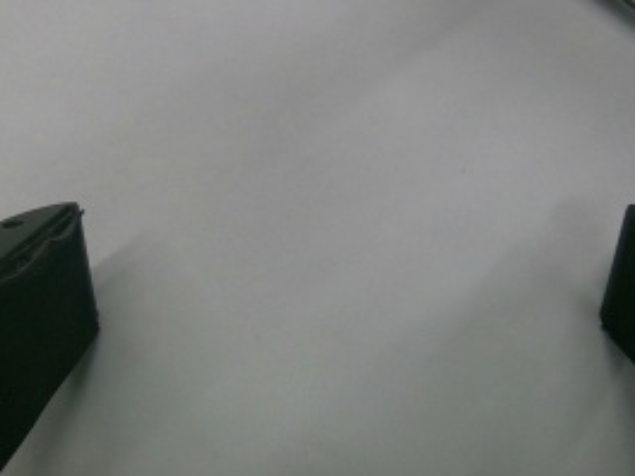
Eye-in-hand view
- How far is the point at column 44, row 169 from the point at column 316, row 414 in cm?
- 7.4 cm
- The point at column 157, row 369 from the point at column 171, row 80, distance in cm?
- 6.3 cm
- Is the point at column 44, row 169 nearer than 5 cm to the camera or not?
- No
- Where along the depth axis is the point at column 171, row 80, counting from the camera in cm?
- 11.6 cm
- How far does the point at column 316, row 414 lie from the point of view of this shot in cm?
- 9.1 cm
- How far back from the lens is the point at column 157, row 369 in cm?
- 9.3 cm
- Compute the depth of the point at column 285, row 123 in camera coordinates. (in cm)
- 11.2 cm
